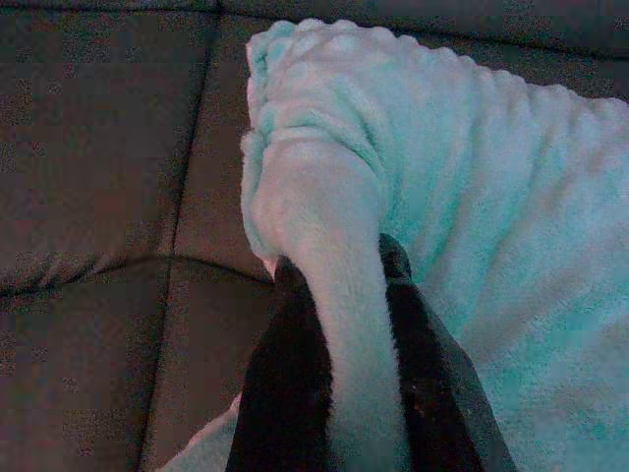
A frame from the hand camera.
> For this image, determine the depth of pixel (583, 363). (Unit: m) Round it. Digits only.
0.09
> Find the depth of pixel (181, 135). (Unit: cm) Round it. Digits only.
34
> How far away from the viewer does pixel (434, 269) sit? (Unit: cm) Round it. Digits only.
10
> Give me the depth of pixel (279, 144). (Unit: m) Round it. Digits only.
0.10
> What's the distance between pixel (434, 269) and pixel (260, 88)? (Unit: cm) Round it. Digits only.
8
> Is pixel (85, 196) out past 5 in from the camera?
Yes
